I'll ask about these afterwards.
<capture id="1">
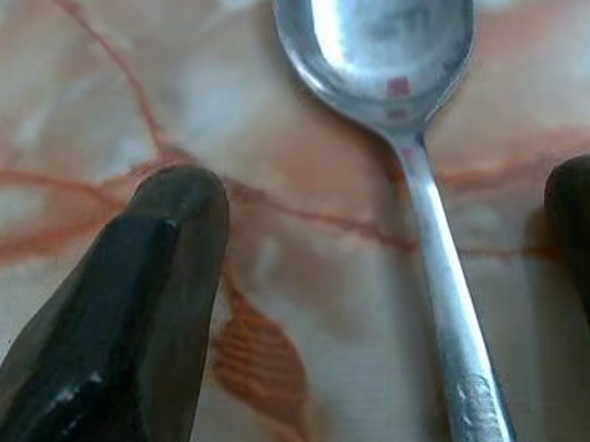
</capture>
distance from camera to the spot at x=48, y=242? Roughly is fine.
About 11 centimetres.
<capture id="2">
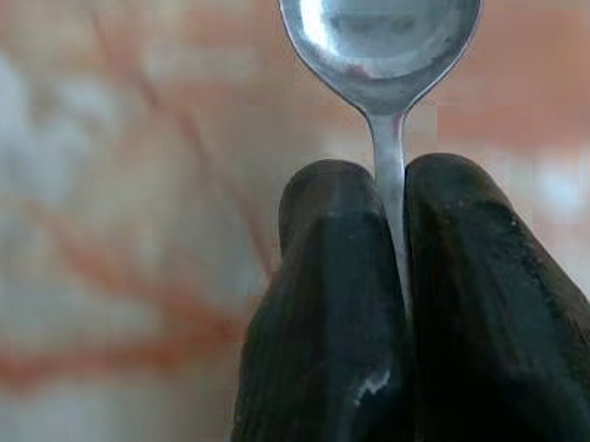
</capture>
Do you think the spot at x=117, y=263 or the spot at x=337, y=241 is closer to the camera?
The spot at x=337, y=241.
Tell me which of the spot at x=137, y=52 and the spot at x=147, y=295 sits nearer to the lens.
The spot at x=147, y=295.
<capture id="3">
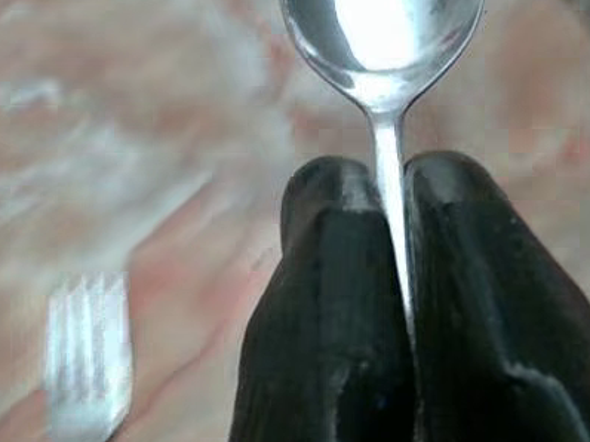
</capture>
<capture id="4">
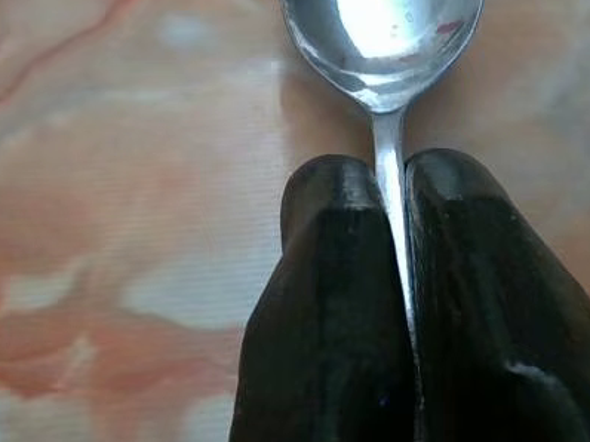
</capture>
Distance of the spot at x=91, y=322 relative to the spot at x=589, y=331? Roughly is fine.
About 8 centimetres.
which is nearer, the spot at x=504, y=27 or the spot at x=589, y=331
The spot at x=589, y=331.
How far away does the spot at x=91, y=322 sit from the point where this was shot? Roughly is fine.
About 11 centimetres.
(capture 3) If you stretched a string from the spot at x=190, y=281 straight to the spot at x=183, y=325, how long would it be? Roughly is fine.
About 2 centimetres.
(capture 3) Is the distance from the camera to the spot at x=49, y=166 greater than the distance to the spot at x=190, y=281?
Yes.
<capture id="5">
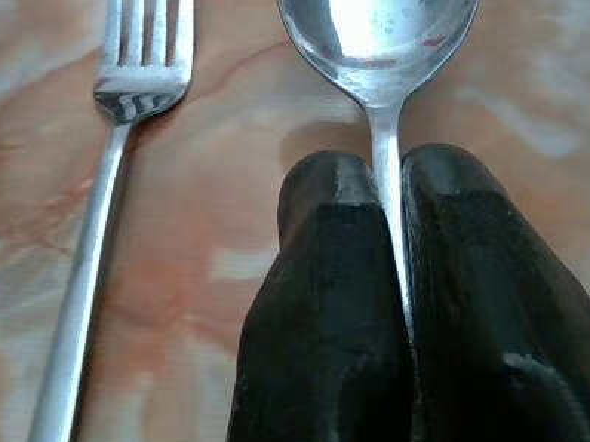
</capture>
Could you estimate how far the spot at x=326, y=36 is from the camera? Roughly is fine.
About 13 centimetres.
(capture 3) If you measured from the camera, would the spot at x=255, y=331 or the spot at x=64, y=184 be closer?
The spot at x=255, y=331.
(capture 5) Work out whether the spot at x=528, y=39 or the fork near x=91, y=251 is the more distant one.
The spot at x=528, y=39.
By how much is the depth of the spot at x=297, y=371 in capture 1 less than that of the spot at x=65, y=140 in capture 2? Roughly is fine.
6 centimetres.
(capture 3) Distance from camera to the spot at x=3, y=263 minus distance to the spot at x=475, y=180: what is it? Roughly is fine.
About 14 centimetres.
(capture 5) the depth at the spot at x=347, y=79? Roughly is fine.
About 13 centimetres.
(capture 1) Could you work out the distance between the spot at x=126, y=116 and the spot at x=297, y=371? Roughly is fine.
About 6 centimetres.
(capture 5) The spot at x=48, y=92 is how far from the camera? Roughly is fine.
About 15 centimetres.
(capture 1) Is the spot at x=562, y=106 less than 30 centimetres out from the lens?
Yes.
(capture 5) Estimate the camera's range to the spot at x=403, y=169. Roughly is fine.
About 10 centimetres.
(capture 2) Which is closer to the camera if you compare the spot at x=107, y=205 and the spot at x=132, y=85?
The spot at x=107, y=205.
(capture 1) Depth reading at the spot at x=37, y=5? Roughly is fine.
About 14 centimetres.
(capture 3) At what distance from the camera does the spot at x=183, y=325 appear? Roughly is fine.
About 21 centimetres.
